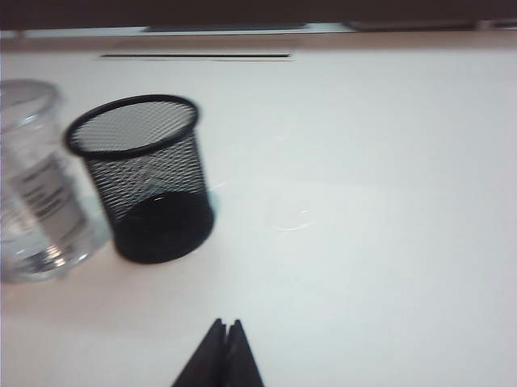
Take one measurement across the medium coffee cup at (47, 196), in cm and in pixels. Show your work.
True span: about 14.4 cm
Edges: (44, 82), (50, 277)
Span in the image = sqrt((50 - 44)^2 + (277 - 82)^2) = 195 px
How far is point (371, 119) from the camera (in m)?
0.44
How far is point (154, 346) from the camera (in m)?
0.23
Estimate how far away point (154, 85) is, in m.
0.58
